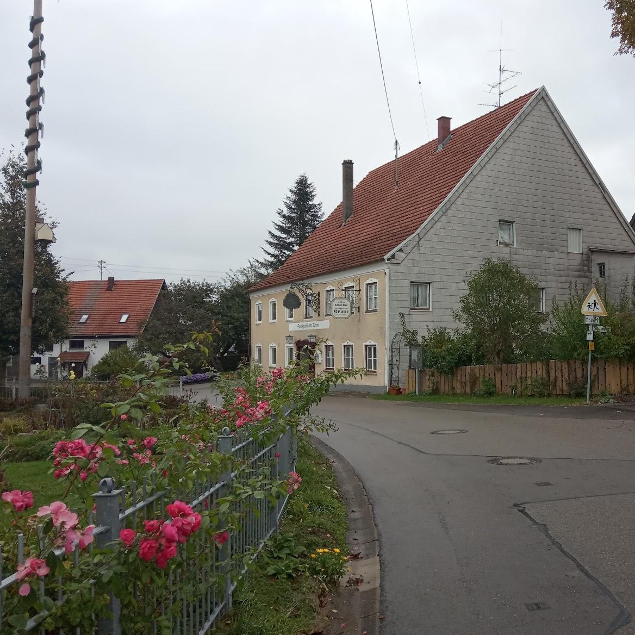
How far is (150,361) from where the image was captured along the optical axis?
357 centimetres

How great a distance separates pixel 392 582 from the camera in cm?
547

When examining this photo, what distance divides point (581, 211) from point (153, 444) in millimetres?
31207

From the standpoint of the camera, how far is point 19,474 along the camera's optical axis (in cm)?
977

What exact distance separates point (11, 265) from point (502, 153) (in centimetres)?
2123

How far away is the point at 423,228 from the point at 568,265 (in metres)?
8.05

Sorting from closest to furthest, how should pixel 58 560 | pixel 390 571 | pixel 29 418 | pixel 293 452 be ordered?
pixel 58 560, pixel 390 571, pixel 293 452, pixel 29 418

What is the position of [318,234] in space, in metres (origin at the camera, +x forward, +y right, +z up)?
(38.48, 0.08, 4.68)

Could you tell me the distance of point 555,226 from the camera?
102ft

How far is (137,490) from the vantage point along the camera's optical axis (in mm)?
3189

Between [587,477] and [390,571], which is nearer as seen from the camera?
[390,571]

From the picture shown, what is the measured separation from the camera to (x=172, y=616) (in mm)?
3249

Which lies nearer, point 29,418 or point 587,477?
point 587,477

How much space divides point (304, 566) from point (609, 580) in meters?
2.32

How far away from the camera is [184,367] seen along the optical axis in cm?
406

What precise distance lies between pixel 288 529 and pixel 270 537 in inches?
17.8

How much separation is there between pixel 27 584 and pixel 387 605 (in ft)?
11.2

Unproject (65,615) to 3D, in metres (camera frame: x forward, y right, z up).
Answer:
(2.41, -0.89, -1.05)

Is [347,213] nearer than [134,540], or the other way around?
[134,540]

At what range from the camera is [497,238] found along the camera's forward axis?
2979 cm

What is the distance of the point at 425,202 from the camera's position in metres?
29.5

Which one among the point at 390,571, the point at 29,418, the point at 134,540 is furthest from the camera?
the point at 29,418

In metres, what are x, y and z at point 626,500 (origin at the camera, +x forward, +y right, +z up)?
(7.41, 3.34, -1.98)
